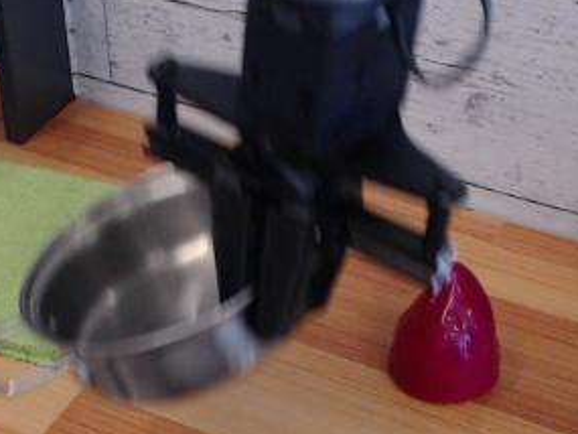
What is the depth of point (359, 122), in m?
0.337
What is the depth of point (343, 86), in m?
0.320
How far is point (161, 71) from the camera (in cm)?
35.1
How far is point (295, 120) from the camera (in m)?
0.322
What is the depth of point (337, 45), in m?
0.307
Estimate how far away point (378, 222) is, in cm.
33.2
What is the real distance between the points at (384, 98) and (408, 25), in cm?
2.1
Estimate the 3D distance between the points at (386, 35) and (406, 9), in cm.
1.0
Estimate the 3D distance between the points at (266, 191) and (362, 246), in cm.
3.3
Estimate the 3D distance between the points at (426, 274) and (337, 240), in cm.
2.8
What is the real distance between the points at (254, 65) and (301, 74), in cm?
1.5
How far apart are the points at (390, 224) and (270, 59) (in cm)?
5.4
